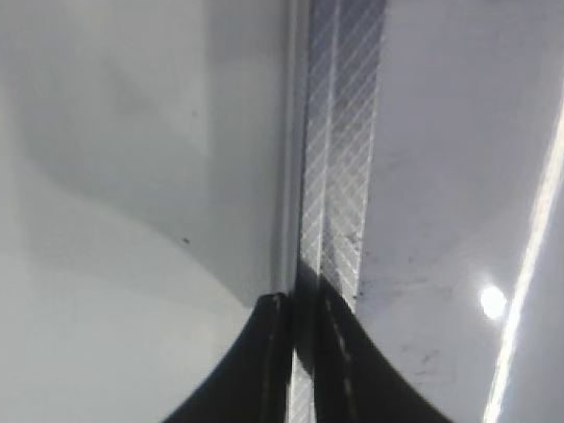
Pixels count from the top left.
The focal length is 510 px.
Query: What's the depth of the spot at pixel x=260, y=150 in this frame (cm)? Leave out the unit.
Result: 12.9
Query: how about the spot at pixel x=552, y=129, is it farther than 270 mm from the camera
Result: No.
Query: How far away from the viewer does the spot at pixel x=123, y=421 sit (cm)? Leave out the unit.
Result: 14.8
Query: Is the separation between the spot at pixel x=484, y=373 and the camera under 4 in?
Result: No.
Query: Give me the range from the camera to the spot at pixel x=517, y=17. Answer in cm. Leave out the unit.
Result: 12.6
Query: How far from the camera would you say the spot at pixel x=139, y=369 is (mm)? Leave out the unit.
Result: 143
